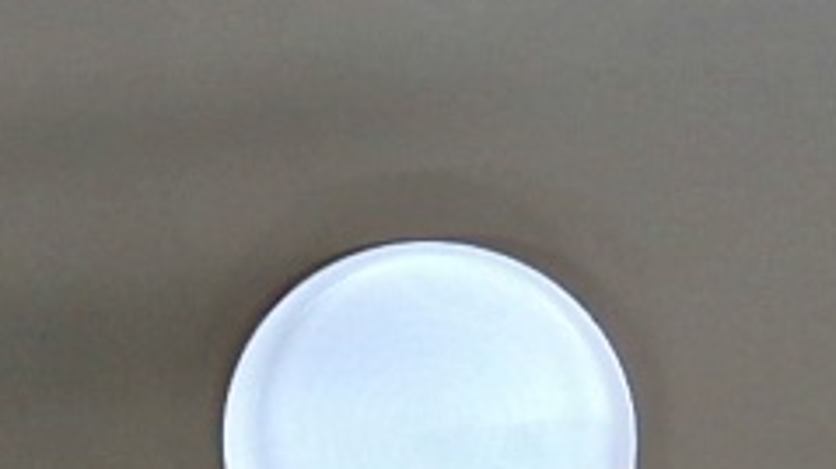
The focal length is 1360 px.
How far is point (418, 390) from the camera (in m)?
0.61
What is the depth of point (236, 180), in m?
0.61
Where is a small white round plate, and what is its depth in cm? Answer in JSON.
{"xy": [355, 372], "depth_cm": 61.2}
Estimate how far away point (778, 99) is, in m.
0.60
